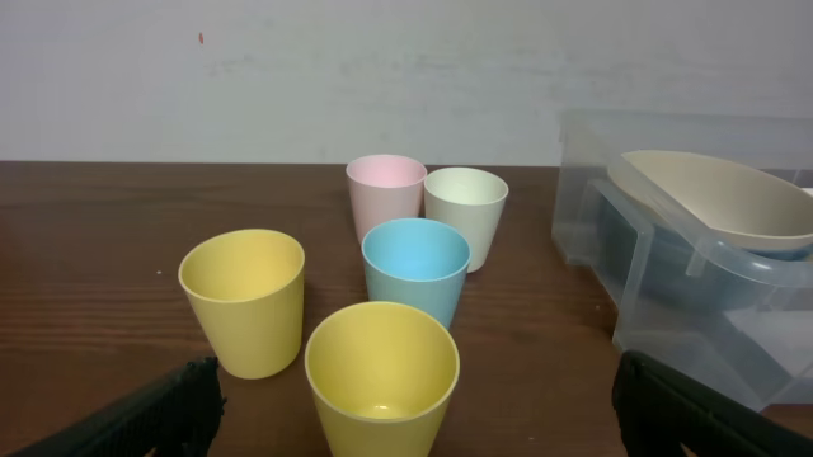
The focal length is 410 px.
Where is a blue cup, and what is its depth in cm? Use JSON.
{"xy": [416, 251], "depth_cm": 32.2}
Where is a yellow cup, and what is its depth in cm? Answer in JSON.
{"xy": [241, 271], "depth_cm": 29.2}
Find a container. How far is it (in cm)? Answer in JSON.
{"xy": [713, 300], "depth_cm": 23.6}
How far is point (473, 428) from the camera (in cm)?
26.5
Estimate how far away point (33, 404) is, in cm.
26.5
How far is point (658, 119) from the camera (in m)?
0.41
